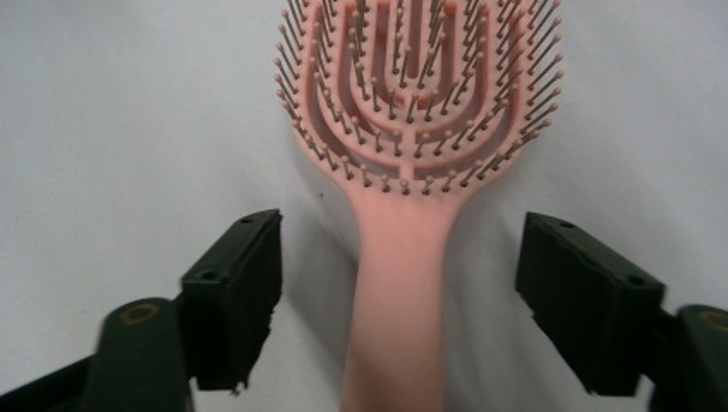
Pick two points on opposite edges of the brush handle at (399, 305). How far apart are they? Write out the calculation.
Physical span ≈ 2.1 cm
Endpoints: (353, 302), (442, 308)
Span in the image = √((442 - 353)² + (308 - 302)²) = 89 px
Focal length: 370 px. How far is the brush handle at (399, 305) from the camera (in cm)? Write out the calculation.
Depth = focal length × physical span / span in the image = 370 × 2.1 / 89 = 8.7 cm
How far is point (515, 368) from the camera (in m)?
0.10
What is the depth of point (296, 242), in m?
0.11
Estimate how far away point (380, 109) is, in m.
0.10
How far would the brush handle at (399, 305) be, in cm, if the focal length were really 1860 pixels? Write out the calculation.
Depth = focal length × physical span / span in the image = 1860 × 2.1 / 89 = 43.9 cm
